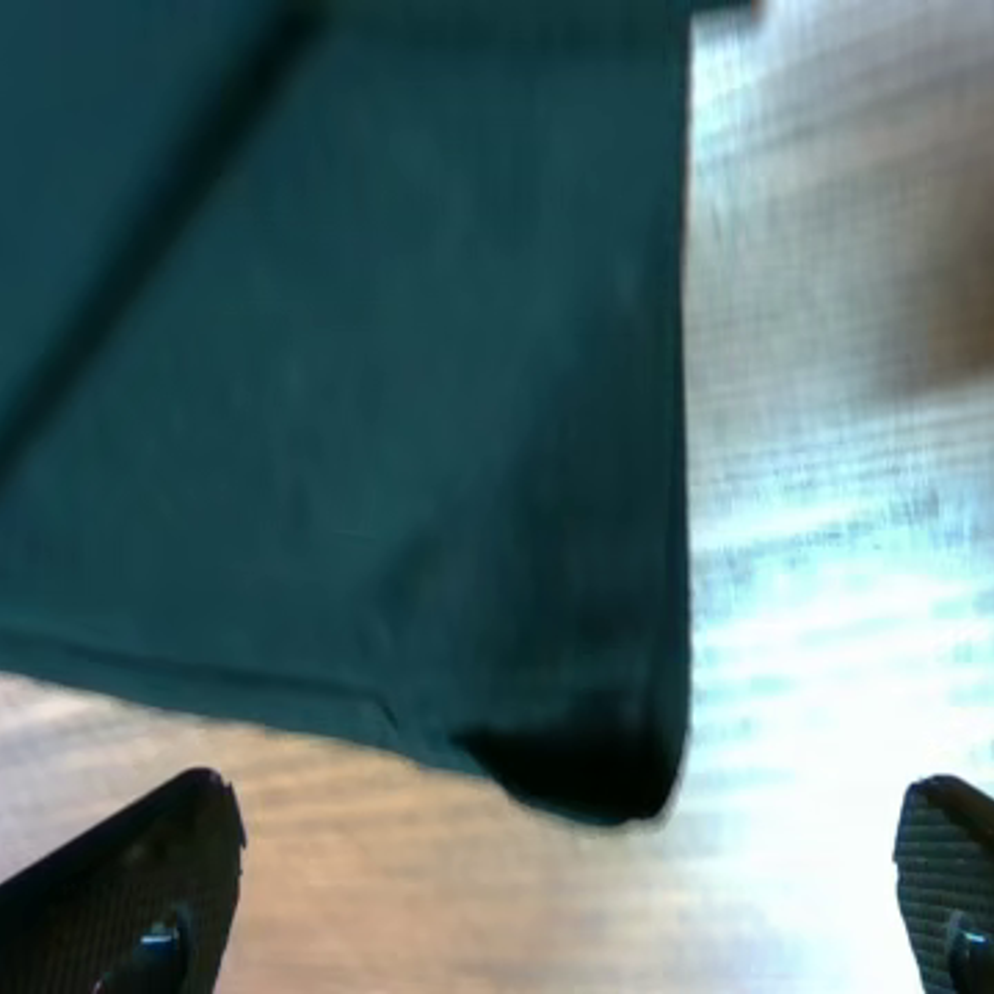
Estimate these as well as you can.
How far do the fingertips need to slide left or right to match up with the garment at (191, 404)?
(A) 6.8 centimetres to the right
(B) 6.8 centimetres to the left
B
Robot, how far up or down in your own frame do you need to shift to line up with the garment?
1.8 centimetres up
Estimate how far from the lens the garment is.
(A) 16.2 centimetres
(B) 25.9 centimetres
(C) 41.4 centimetres
(D) 10.2 centimetres
A
